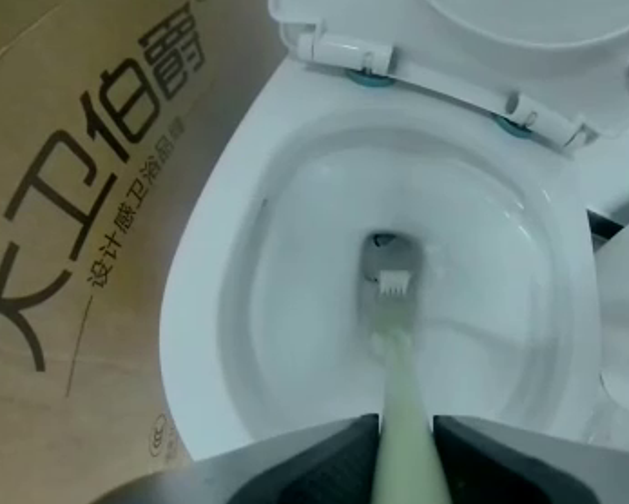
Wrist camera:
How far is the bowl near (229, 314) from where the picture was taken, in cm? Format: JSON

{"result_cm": 19.0}

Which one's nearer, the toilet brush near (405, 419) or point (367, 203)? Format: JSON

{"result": "toilet brush near (405, 419)"}

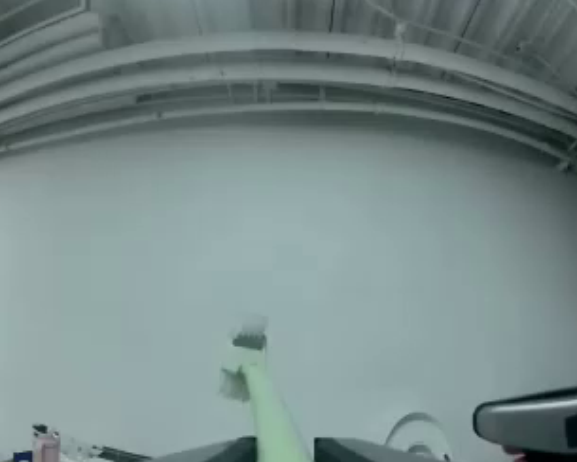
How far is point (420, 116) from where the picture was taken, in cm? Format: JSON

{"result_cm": 163.6}

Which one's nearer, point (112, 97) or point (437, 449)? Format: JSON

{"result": "point (437, 449)"}

